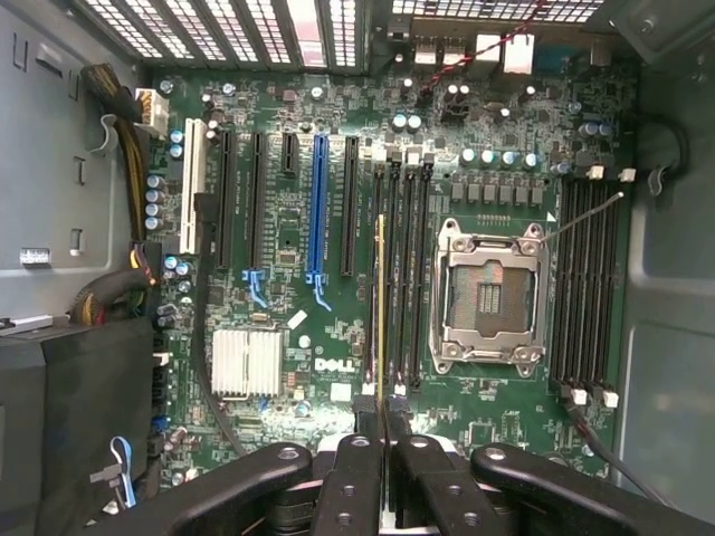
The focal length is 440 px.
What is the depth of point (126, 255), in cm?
28.5
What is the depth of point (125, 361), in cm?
24.1
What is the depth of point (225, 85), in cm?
29.0
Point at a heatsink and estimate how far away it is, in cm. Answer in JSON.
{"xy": [248, 363], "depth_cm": 29.1}
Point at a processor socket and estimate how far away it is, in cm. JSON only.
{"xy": [488, 293], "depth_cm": 29.1}
